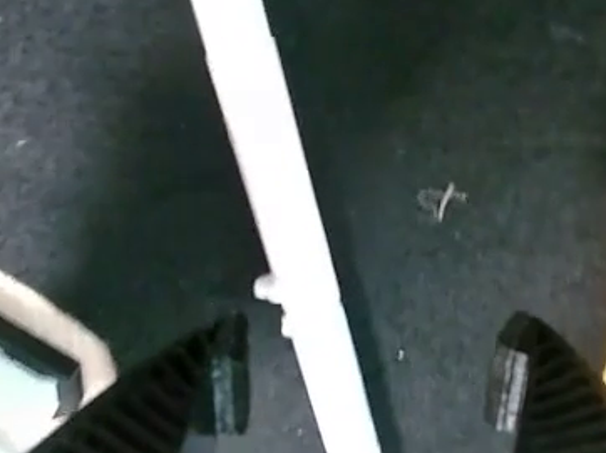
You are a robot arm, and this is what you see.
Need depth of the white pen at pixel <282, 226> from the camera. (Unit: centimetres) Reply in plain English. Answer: The z-distance from the camera to the white pen at pixel <282, 226> is 16.0 cm.
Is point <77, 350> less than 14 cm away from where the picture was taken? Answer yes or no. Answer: No
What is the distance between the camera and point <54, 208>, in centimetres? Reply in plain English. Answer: Point <54, 208> lies at roughly 16.9 cm from the camera.
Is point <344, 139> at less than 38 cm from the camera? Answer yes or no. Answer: Yes
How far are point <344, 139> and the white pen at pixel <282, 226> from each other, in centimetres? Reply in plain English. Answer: Taking depth into account, point <344, 139> and the white pen at pixel <282, 226> are 2.2 cm apart.
